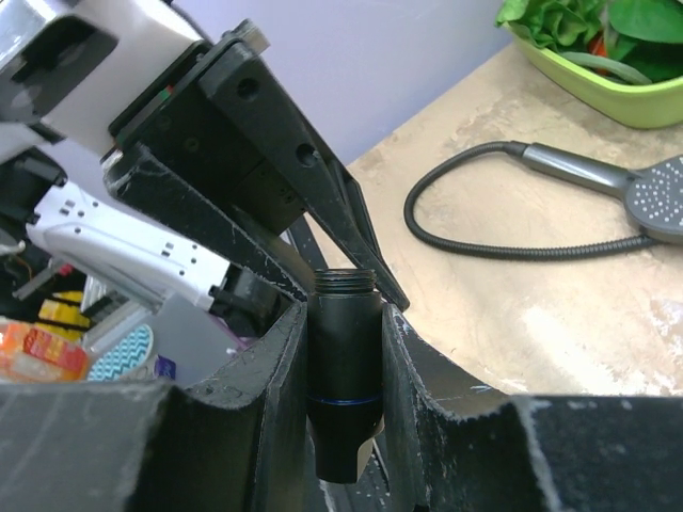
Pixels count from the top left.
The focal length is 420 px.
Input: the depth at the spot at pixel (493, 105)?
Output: From the viewpoint of this photo, the spot at pixel (493, 105) is 64.1cm away.
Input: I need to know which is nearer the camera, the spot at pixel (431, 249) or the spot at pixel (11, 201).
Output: Of the spot at pixel (11, 201) and the spot at pixel (431, 249), the one nearer the lens is the spot at pixel (11, 201).
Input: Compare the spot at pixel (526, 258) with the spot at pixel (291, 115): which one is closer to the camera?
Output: Between the spot at pixel (526, 258) and the spot at pixel (291, 115), the one closer to the camera is the spot at pixel (291, 115).
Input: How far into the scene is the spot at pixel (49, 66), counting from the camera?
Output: The image puts the spot at pixel (49, 66) at a depth of 12.8cm.
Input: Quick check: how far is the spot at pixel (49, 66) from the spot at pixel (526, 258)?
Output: The actual distance between the spot at pixel (49, 66) and the spot at pixel (526, 258) is close to 44.7cm.
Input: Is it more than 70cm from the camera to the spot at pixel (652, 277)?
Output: No.
